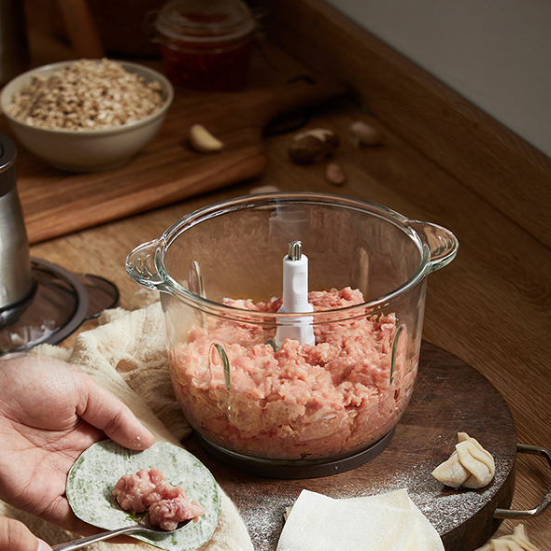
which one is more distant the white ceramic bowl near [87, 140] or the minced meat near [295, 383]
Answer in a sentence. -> Of the white ceramic bowl near [87, 140] and the minced meat near [295, 383], the one sitting further away is the white ceramic bowl.
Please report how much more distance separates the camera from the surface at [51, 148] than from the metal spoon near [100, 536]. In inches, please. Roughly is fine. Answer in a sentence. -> The depth gap between the metal spoon near [100, 536] and the farther surface at [51, 148] is 15 inches.
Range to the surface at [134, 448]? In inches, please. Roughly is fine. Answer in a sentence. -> The distance between the lens and the surface at [134, 448] is 34 inches.
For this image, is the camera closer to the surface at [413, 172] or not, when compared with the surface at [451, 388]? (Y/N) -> N
